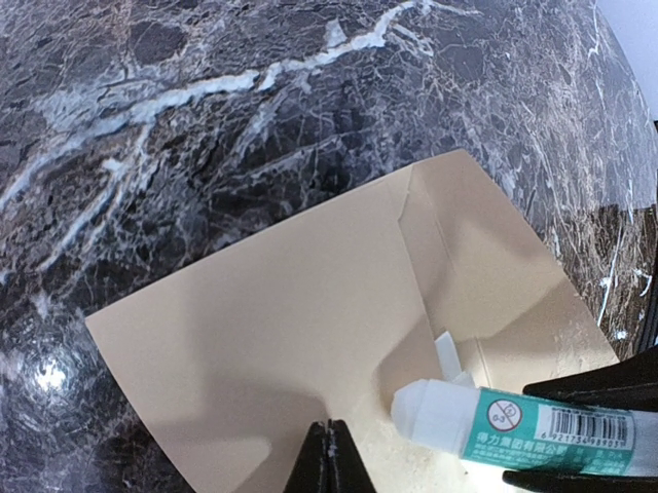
Measured horizontally, which side edge of the photo is a longer distance from the small white cap seen at (x=433, y=411): right or left?
Answer: left
Which of the image's two halves, left or right, should you print if you want the small white cap seen at (x=433, y=411) in the print?
Answer: right
